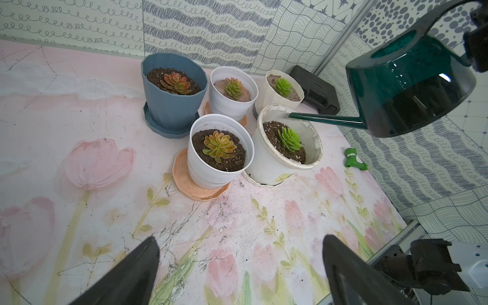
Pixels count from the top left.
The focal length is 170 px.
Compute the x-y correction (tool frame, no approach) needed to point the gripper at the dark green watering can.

284 mm to the right; 53 mm up

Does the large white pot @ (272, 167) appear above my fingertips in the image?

yes

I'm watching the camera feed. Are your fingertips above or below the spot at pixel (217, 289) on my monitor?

above

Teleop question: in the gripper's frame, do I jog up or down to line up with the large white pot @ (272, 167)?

down

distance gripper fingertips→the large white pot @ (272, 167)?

285 mm

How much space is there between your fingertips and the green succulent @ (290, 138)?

335 mm

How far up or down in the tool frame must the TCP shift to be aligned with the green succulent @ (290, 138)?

73 mm down

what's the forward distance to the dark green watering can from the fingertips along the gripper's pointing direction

239 mm

